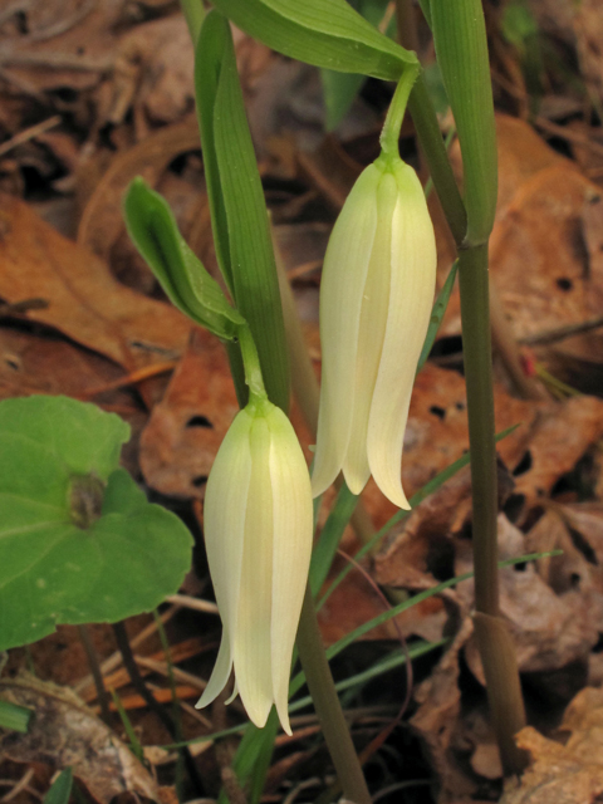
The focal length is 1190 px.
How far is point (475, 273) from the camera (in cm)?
9.3
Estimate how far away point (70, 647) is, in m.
0.147
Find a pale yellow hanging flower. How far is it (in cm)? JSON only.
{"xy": [372, 328], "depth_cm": 8.9}
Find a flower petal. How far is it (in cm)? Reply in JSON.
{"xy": [401, 334], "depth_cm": 8.8}
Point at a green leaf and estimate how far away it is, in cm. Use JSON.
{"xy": [240, 204], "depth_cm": 8.6}
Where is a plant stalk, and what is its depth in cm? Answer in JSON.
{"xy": [485, 510], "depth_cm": 10.4}
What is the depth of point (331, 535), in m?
0.117
